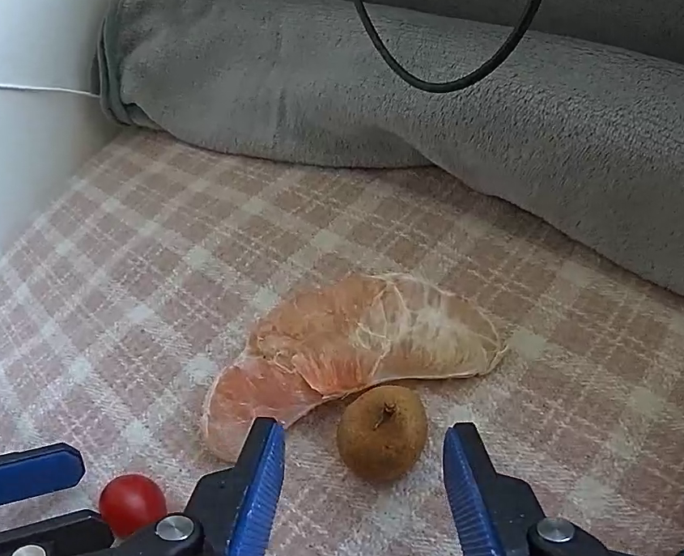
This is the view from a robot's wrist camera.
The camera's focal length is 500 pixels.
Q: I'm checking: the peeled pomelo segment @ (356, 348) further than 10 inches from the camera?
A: nope
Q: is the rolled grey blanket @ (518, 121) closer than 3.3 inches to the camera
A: nope
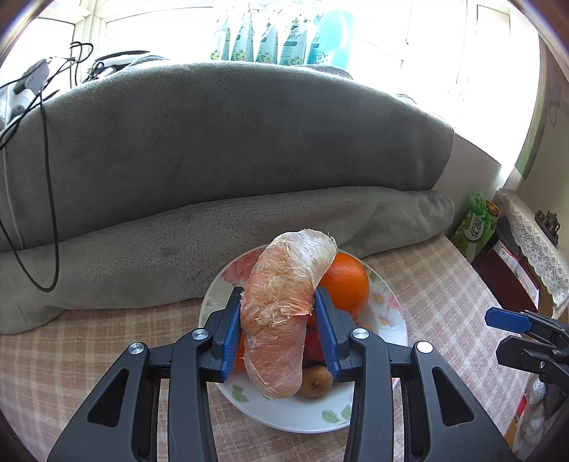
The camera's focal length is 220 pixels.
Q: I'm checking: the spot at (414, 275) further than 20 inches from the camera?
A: nope
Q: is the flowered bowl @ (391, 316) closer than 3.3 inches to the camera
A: nope
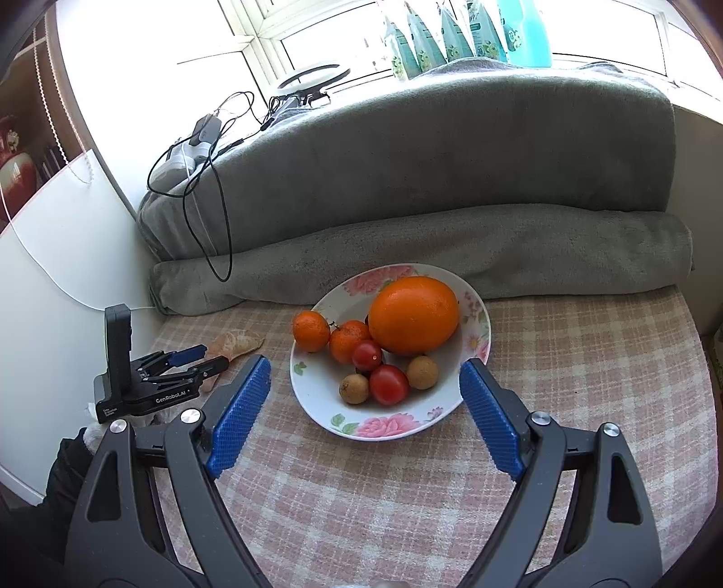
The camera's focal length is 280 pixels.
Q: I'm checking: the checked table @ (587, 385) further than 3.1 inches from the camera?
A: yep
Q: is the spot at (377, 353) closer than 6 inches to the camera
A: nope
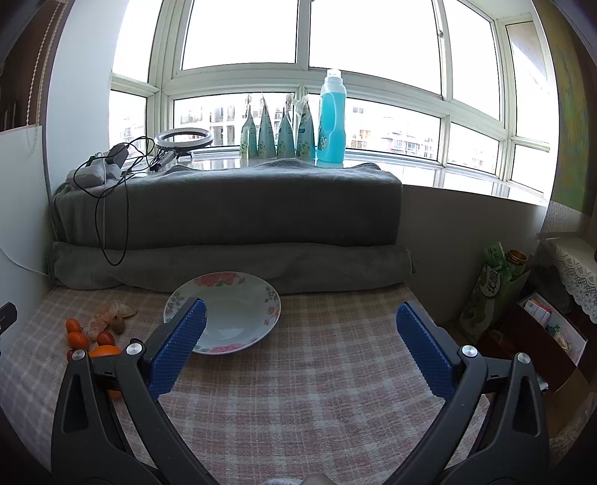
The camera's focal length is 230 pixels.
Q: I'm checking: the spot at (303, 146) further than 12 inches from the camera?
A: yep
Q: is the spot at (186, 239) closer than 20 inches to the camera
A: yep
